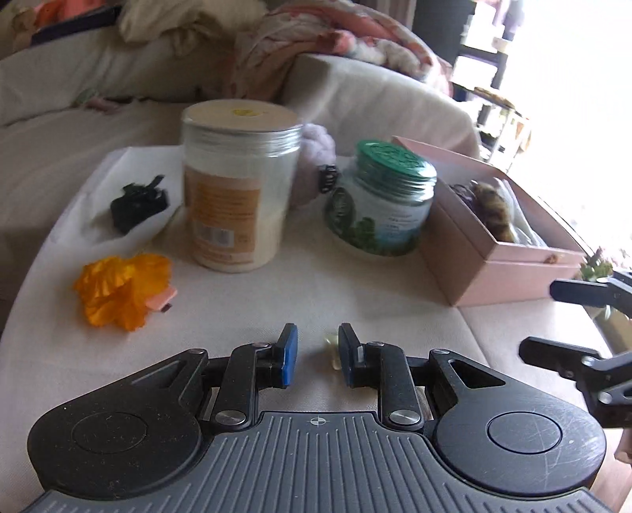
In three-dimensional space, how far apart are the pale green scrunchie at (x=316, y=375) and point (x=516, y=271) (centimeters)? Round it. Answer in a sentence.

I can't see the pale green scrunchie here.

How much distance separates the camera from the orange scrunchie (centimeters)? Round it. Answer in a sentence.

The z-distance from the camera to the orange scrunchie is 14 cm.

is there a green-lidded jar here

Yes.

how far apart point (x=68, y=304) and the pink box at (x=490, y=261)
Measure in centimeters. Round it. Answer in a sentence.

The distance from point (x=68, y=304) to the pink box at (x=490, y=261) is 29 cm.

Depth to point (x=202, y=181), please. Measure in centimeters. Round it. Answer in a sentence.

In camera coordinates, point (x=202, y=181) has a depth of 15 cm.

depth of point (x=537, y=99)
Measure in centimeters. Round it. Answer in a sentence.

The depth of point (x=537, y=99) is 161 cm.

